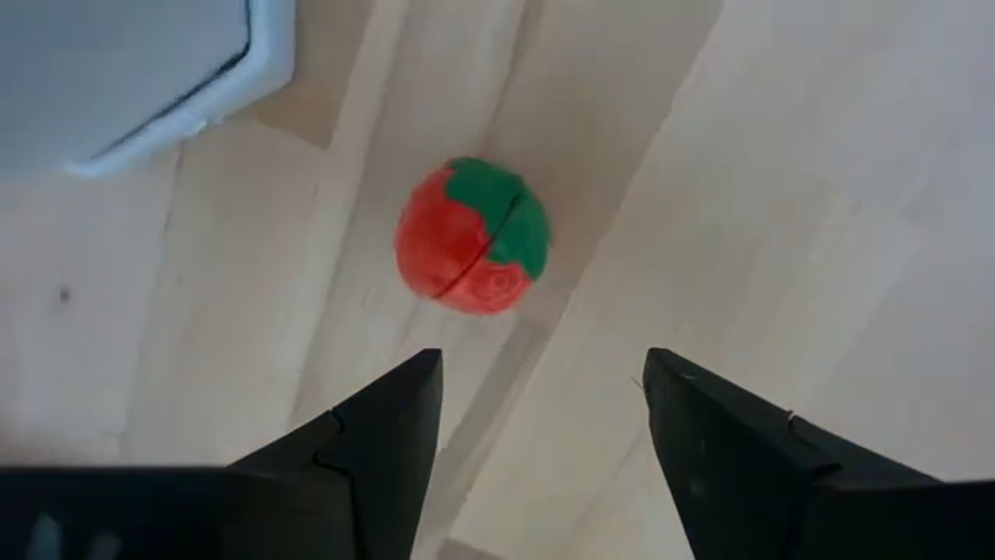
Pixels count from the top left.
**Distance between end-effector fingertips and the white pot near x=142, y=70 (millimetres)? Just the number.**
108

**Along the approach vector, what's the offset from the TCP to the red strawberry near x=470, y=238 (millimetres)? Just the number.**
22

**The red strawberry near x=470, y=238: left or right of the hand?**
left

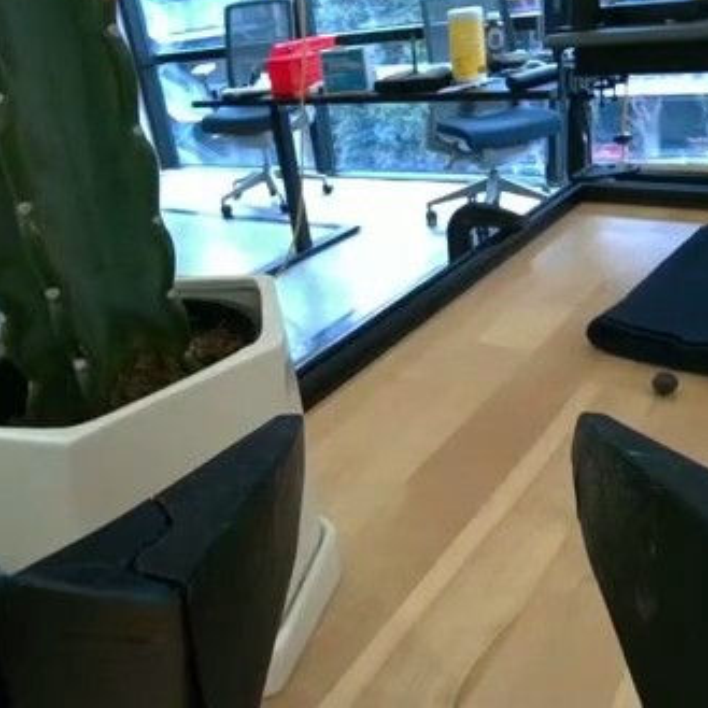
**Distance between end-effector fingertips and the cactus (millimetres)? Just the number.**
169

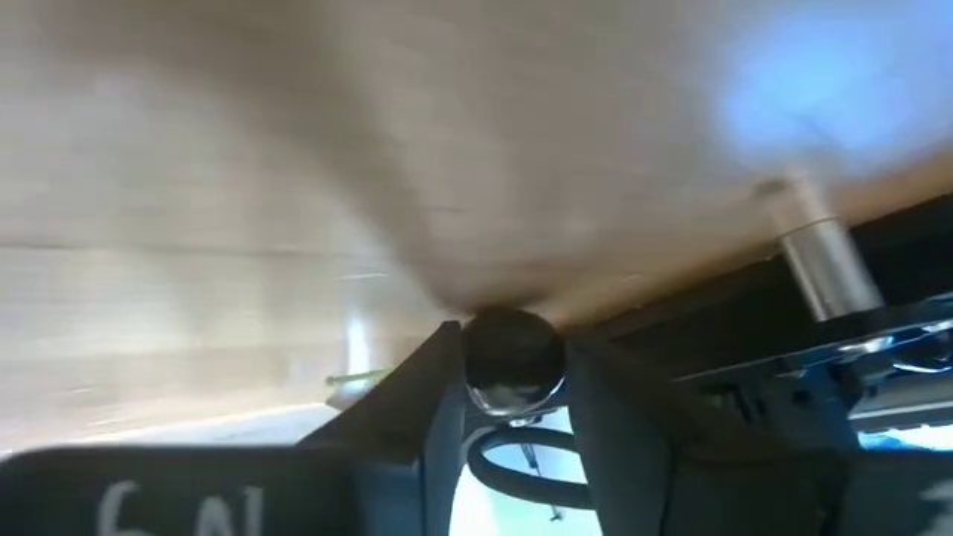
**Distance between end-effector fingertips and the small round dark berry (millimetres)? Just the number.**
5

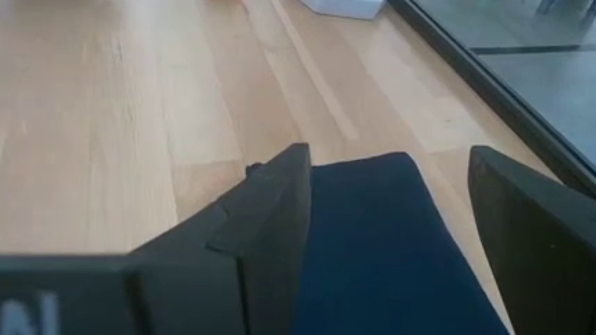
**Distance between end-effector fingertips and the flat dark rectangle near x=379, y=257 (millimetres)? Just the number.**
158

